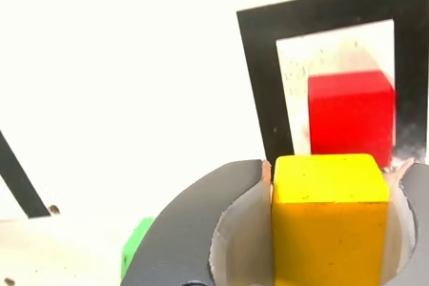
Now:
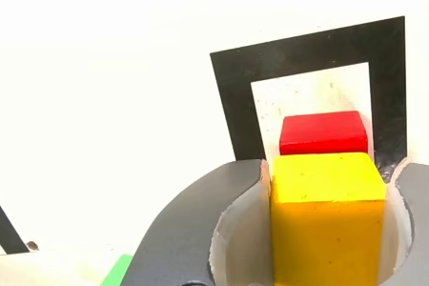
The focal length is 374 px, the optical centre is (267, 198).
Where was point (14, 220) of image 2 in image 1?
[37, 184]
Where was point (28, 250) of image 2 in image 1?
[49, 214]
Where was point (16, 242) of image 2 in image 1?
[38, 206]
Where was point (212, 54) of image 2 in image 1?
[238, 13]
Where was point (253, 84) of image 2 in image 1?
[278, 42]
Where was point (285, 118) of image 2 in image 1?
[309, 78]
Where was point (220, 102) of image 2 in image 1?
[245, 61]
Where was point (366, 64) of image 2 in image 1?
[391, 21]
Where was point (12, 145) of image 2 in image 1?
[36, 106]
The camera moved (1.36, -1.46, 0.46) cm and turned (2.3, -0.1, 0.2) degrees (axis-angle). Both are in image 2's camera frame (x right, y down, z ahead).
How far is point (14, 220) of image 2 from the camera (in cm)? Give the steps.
Same point in image 1: (37, 184)
Lens distortion: small
Without the rotation = (37, 184) rotated by (-2.3, 0.1, -0.2) degrees = (38, 200)
Disparity in x = 38 - 14 = 24 px
Pixels from centre = 38 - 267 = -229 px
Depth = (focal length × move right - pixels from centre × move ahead) / disparity = (374 × 1.36 - (-229) × 0.46) / 24 = (508.64 - (-105.34)) / 24 = 613.98 / 24 = 25.6 cm
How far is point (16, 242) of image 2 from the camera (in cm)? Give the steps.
Same point in image 1: (38, 206)
Lens distortion: small
Without the rotation = (38, 206) rotated by (-2.3, 0.1, -0.2) degrees = (39, 222)
Disparity in x = 39 - 16 = 23 px
Pixels from centre = 39 - 267 = -228 px
Depth = (focal length × move right - pixels from centre × move ahead) / disparity = (374 × 1.36 - (-228) × 0.46) / 23 = (508.64 - (-104.88)) / 23 = 613.52 / 23 = 26.7 cm
